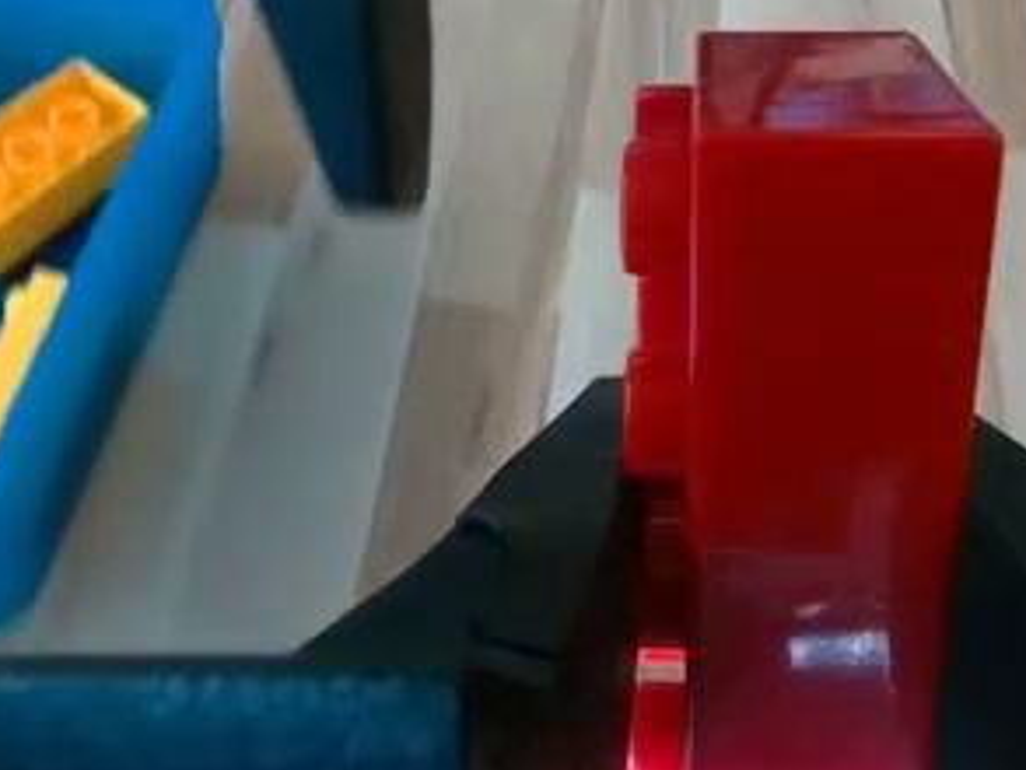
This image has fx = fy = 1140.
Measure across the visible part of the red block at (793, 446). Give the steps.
True size: about 2.5 cm
Endpoints: (628, 446), (968, 446)
Size in pixels = 968 - 628 = 340 px
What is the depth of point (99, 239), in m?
0.268
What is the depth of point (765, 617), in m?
0.082
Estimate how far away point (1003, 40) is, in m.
0.442
